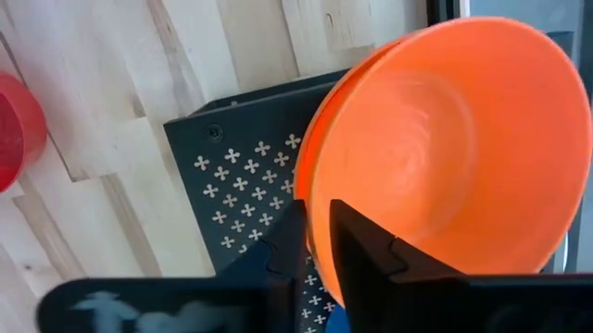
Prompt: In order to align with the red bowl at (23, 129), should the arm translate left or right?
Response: left

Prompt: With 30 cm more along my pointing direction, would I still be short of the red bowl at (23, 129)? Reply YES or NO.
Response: NO

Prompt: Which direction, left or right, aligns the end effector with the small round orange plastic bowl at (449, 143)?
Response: right

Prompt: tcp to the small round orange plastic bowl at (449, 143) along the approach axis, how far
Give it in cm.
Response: ~4.7 cm

